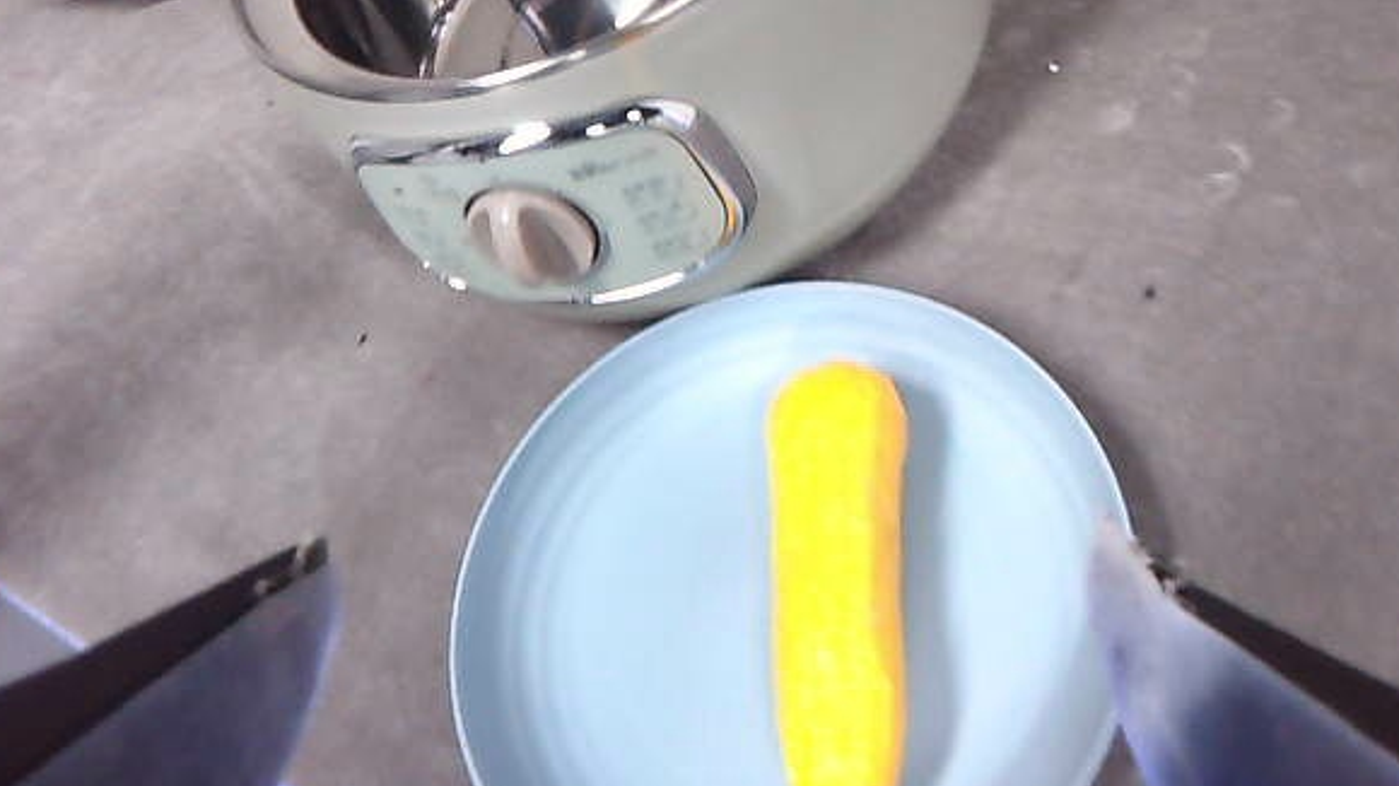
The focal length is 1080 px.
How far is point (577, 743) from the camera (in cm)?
32.5
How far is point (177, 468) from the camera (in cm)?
44.3
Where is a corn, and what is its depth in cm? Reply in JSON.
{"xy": [838, 420], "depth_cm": 31.0}
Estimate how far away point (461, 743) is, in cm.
31.8
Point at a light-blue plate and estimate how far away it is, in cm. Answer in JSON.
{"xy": [613, 596], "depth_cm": 34.7}
